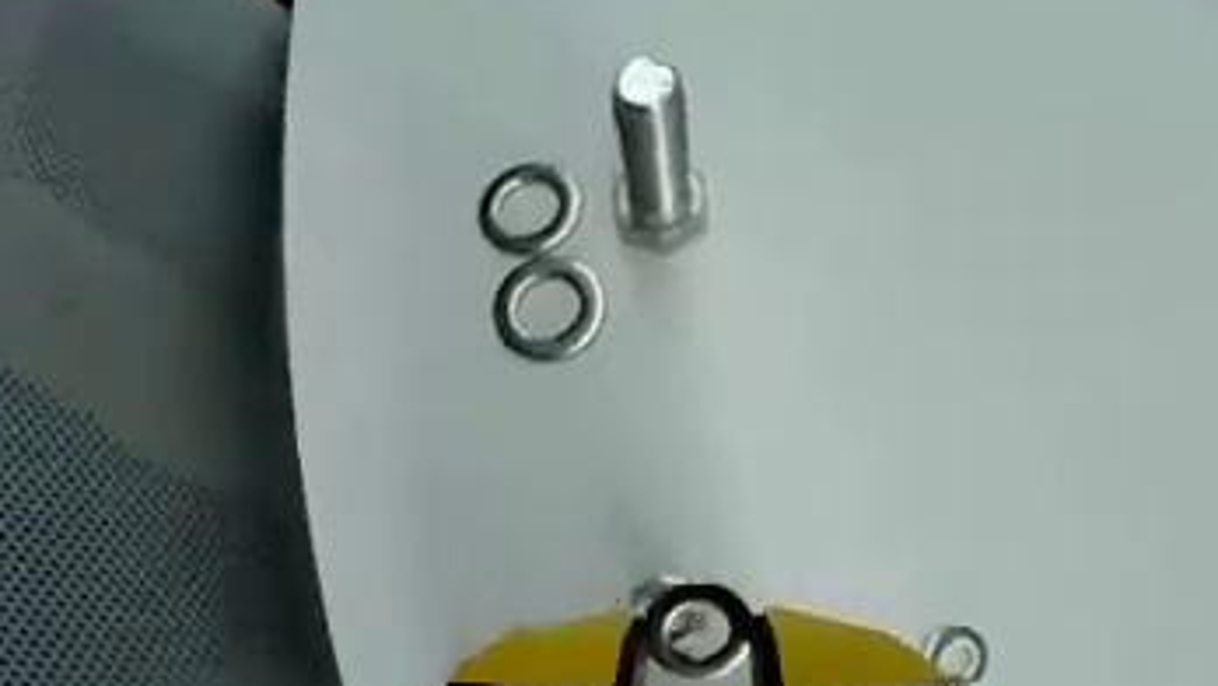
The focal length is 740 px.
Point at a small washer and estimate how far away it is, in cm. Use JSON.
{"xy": [533, 176], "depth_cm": 26.0}
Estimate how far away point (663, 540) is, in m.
0.206
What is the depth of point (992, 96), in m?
0.270
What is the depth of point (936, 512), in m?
0.205
